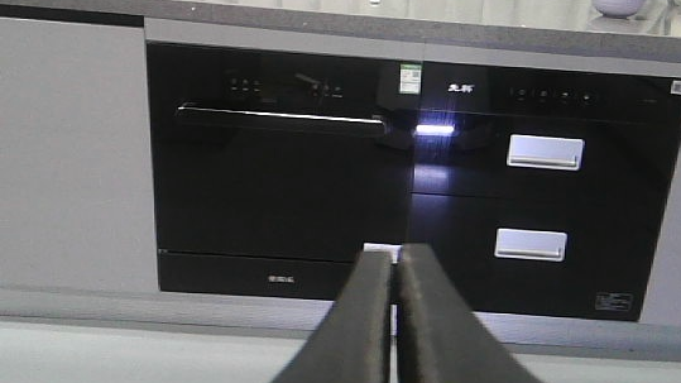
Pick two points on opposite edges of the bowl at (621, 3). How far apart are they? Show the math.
True span ≈ 11.3 cm
Endpoints: (592, 1), (642, 6)
Span in pixels = √((642 − 592)² + (6 − 1)²) = 50 px
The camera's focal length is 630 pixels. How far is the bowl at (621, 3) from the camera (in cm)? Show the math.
Depth = focal length × true span ÷ span in pixels = 630 × 11.3 ÷ 50 = 142.4 cm
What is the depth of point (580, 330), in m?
1.58
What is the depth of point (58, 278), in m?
1.51
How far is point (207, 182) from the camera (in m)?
1.42
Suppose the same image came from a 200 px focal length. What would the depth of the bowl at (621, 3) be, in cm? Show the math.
Depth = focal length × true span ÷ span in pixels = 200 × 11.3 ÷ 50 = 45.2 cm
